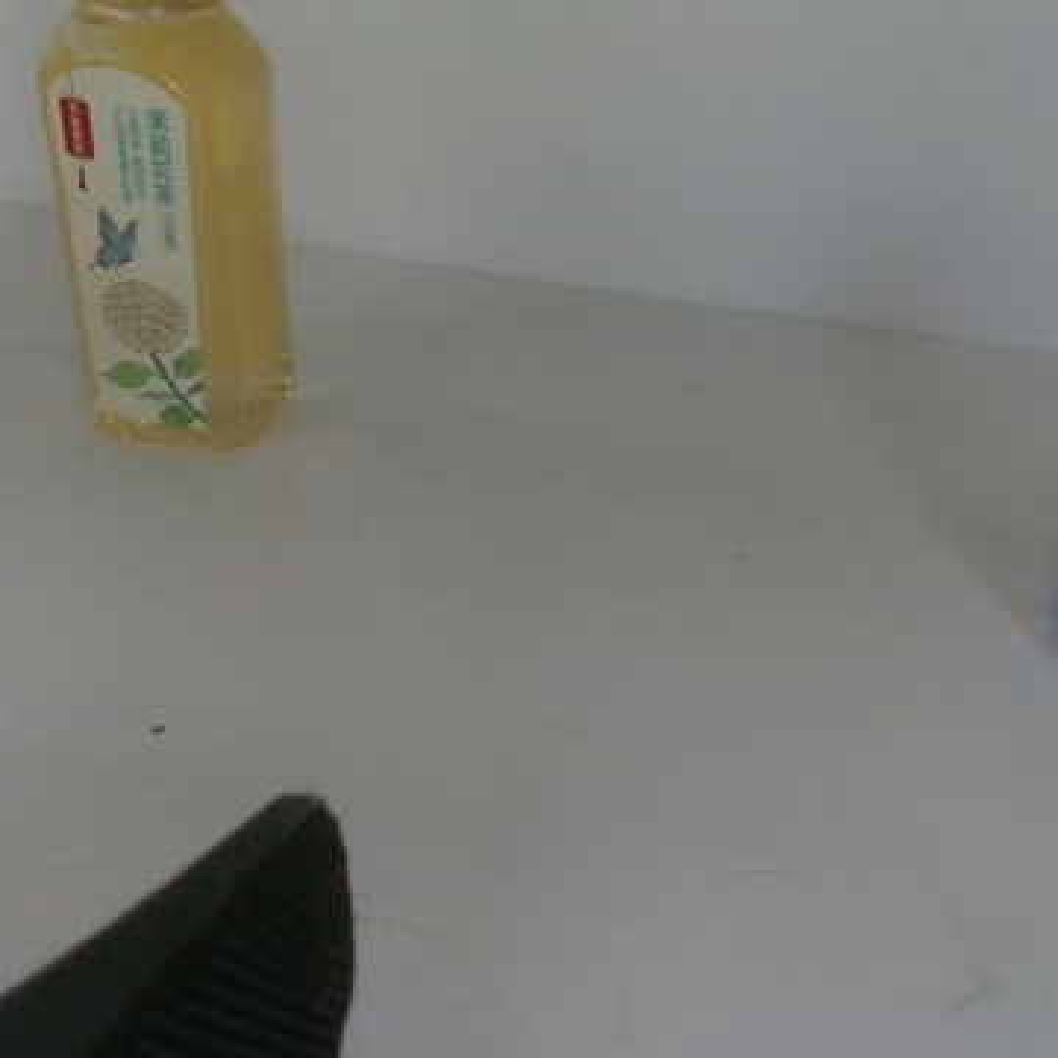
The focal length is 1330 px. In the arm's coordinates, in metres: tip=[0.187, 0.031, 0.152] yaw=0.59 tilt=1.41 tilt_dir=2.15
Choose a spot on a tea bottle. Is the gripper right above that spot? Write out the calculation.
Tea bottle: pixel (168, 251)
Going straight down, the gripper lands: below the image
Gap right in the image ≈ -0.165 m
Gap up in the image ≈ 0.320 m
Image right, in the arm's axes = (cos(yaw), sin(yaw)) = (cos(0.59), sin(0.59)) = (0.831, 0.556)
Image up, in the arm's axes = (-sin(yaw), cos(yaw)) = (-0.556, 0.831)
Move = gap right * image right + gap up * image up = -0.165 * (0.831, 0.556) + 0.320 * (-0.556, 0.831) = (-0.315, 0.174) m
Target = tip + move = (0.187, 0.031) + (-0.315, 0.174) = (-0.128, 0.205) m
Distance to move = sqrt((-0.315)^2 + 0.174^2) = 0.360 m
Lined up (within 0.02 m)? 0.360 >= 0.02, so no
